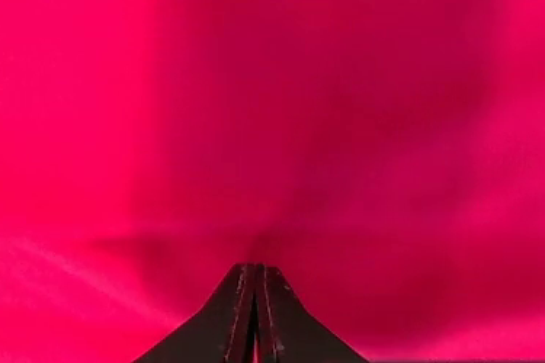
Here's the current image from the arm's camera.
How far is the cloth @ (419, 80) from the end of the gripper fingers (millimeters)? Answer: 65 mm.
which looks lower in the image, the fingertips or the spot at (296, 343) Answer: The spot at (296, 343).
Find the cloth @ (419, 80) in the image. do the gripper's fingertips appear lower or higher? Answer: Lower.
